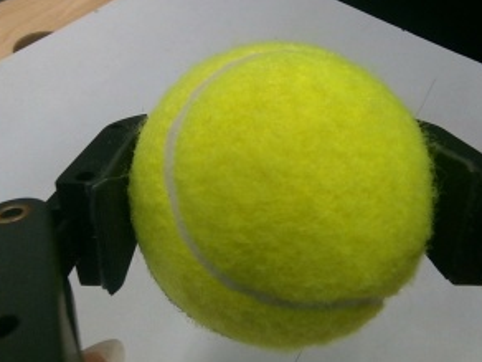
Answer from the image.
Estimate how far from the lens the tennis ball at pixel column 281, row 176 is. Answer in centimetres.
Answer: roughly 4.9 cm
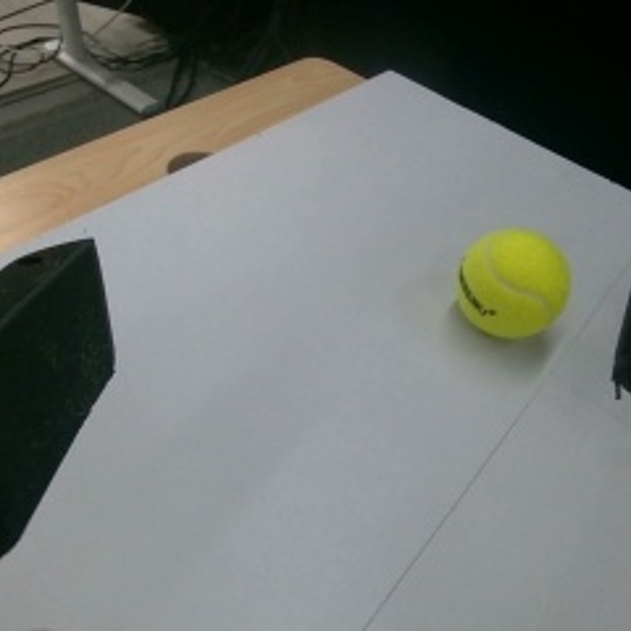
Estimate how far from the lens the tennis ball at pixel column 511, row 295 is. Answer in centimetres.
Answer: roughly 32.1 cm
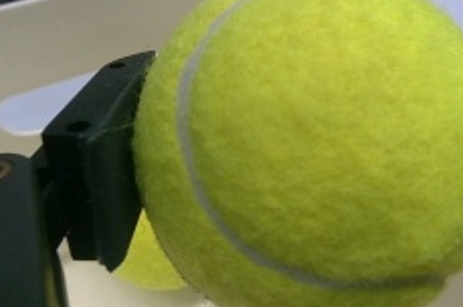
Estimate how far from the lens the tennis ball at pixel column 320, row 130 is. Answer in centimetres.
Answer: roughly 4.9 cm
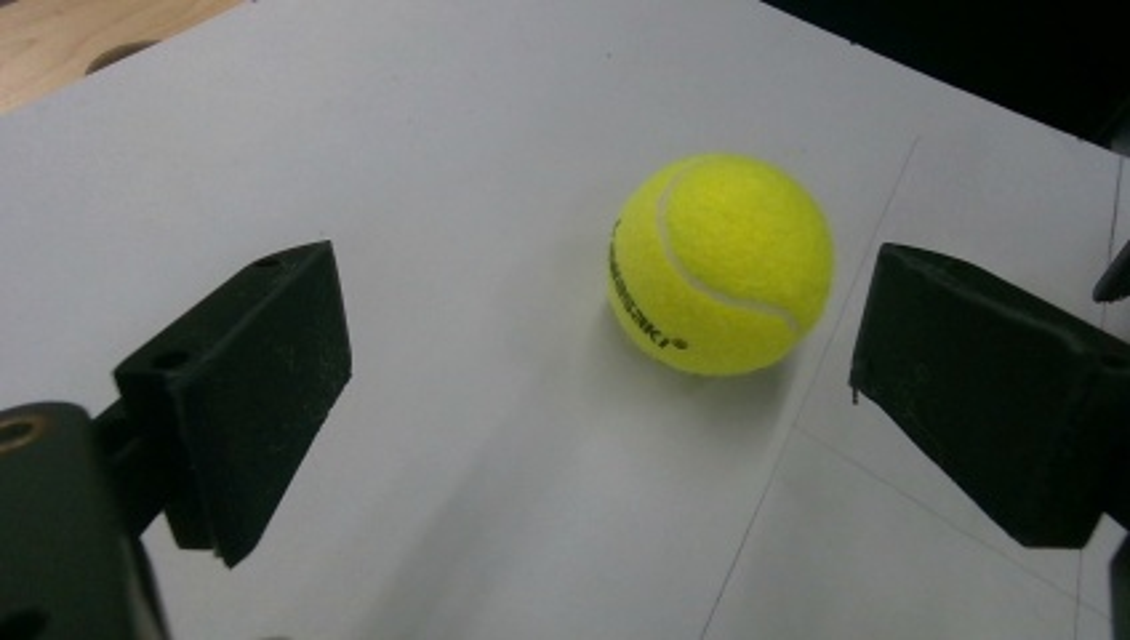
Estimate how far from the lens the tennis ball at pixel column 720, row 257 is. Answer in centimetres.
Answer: roughly 14.7 cm
